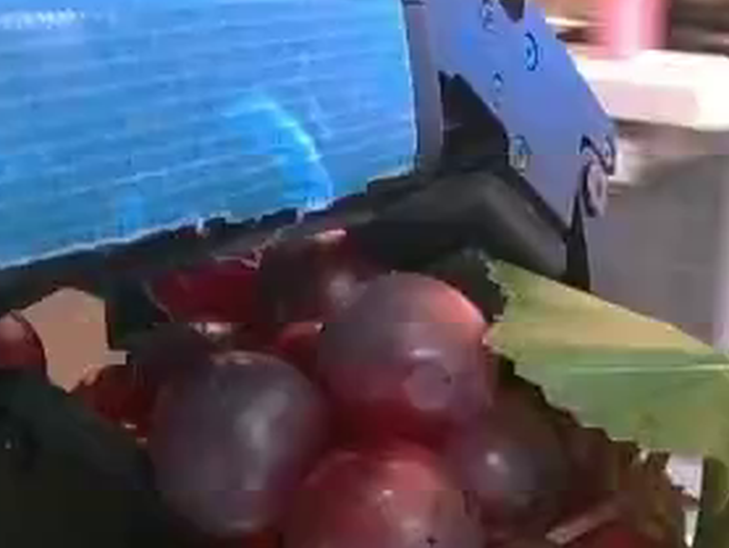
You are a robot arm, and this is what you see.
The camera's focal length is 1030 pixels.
So which is further, the surface at column 61, row 496 or the surface at column 454, row 176?
The surface at column 454, row 176
Going by depth from the camera, is the surface at column 17, row 3 the nearer one relative to the surface at column 441, row 224?
Yes
Compute the norm of the vector from the surface at column 17, row 163 to the surface at column 454, row 176.
7.4 centimeters
